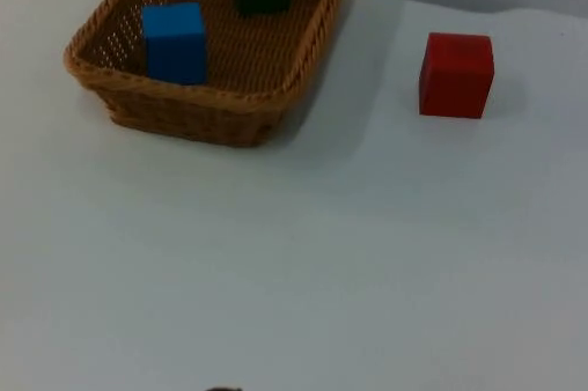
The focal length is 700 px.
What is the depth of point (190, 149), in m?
0.582
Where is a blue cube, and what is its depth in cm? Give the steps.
Location: (173, 27)
Opposite edges: (146, 47), (205, 42)
Apparent size = √((205 − 146)² + (47 − 42)²) = 59 px
Physical size ≈ 4.9 cm
Distance from the camera = focal length × physical size ÷ apparent size = 700 × 4.9 ÷ 59 = 58.1 cm
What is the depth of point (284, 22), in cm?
67.9
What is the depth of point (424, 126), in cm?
59.1
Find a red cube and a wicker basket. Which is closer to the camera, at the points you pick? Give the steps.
Red cube: at (457, 71), depth ≈ 56.2 cm
Wicker basket: at (262, 58), depth ≈ 64.2 cm
Compare the depths: 56.2 < 64.2
Answer: red cube
